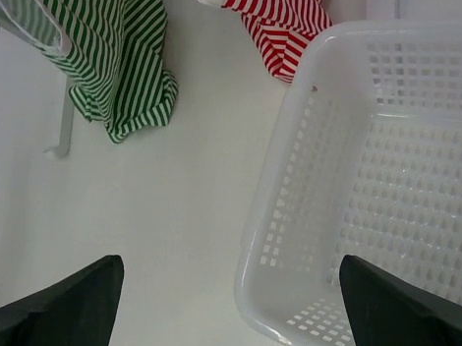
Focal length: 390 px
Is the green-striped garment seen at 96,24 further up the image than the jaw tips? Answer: Yes
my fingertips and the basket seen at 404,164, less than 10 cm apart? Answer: No
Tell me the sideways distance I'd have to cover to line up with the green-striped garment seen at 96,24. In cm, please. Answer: Left by 14.6 cm
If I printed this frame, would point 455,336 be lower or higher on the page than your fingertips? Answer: Lower
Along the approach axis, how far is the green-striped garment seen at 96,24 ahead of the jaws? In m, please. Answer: 0.341 m
